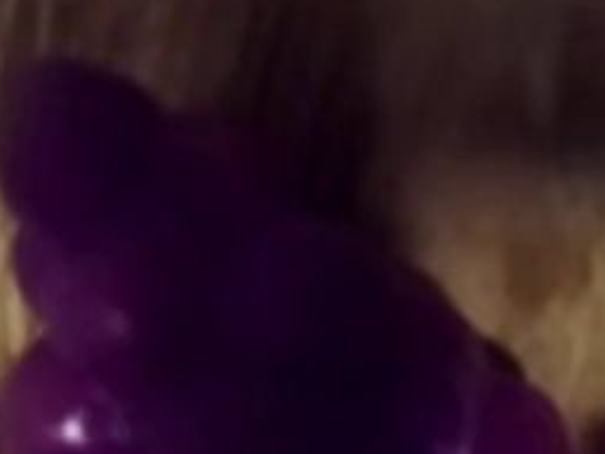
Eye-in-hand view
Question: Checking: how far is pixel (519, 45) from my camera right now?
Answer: 12.1 centimeters

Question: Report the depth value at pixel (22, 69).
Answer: 13.2 centimeters

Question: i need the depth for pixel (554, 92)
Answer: 12.3 centimeters

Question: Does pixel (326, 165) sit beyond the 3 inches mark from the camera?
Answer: Yes

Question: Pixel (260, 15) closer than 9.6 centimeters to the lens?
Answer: No

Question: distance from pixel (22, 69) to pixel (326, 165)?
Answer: 4.8 centimeters

